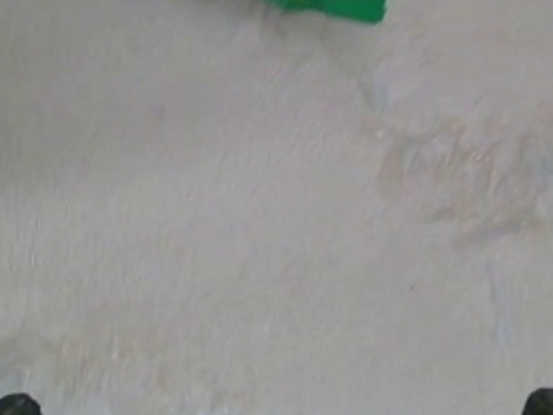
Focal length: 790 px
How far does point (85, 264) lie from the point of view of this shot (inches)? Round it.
8
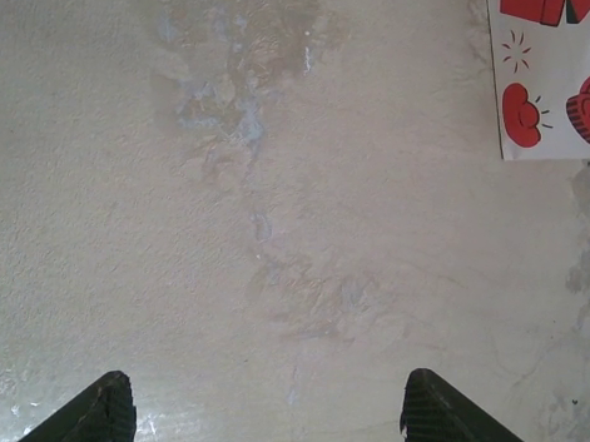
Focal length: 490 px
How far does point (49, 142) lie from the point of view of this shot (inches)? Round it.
6
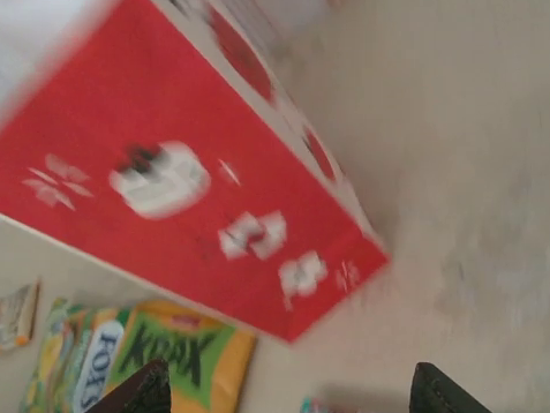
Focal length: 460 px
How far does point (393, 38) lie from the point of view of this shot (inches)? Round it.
18
